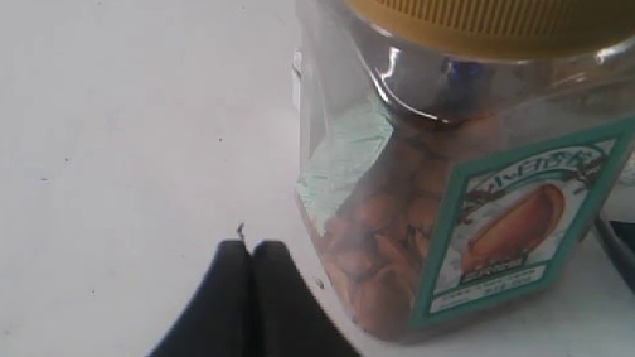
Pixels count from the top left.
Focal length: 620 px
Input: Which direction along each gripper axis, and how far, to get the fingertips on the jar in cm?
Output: right by 4.9 / up by 4.8 / forward by 3.7
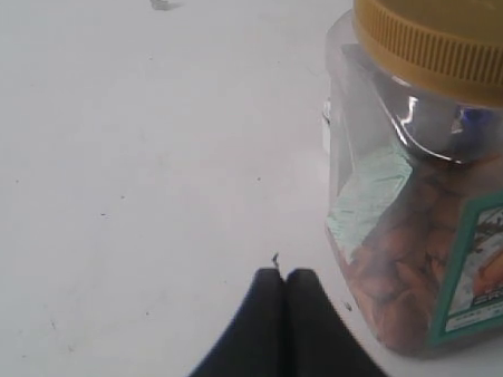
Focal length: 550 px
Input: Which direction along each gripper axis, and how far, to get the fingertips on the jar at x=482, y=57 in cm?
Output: right by 4.9 / up by 4.8 / forward by 3.8
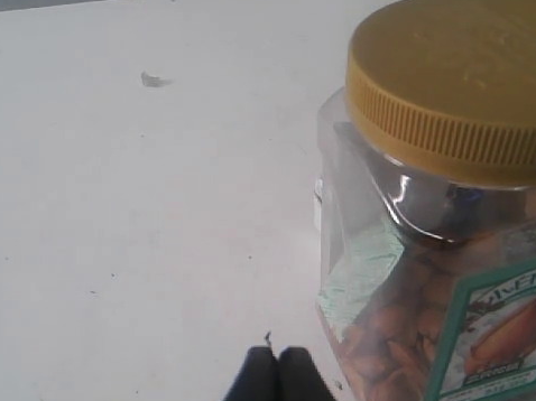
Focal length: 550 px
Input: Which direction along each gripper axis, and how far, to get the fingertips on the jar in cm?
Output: right by 4.9 / up by 4.7 / forward by 3.7
